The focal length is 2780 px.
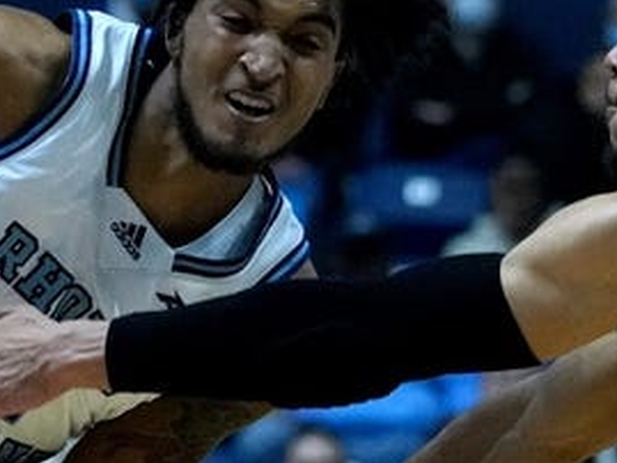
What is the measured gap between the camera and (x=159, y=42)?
5.05 metres

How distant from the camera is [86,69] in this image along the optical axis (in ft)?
16.0

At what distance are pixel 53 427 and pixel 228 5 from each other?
824 millimetres

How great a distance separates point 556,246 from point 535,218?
5165 mm

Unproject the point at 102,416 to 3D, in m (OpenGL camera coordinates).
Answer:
(-0.38, -0.34, -5.09)

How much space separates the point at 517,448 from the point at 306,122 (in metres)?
0.71

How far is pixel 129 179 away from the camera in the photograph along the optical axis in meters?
4.92

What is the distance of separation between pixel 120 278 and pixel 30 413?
0.94ft

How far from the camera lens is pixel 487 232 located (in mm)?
9421

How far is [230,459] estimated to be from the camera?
929cm

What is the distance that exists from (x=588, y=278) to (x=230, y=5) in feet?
3.46

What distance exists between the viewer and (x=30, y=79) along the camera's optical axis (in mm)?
4833

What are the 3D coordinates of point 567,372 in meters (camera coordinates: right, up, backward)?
(0.45, -0.25, -4.82)

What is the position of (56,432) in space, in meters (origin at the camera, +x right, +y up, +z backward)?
(-0.46, -0.37, -5.04)

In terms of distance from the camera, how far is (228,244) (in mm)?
5000

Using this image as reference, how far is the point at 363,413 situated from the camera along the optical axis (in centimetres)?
920

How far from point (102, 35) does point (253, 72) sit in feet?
0.99

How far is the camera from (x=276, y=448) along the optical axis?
9.04 meters
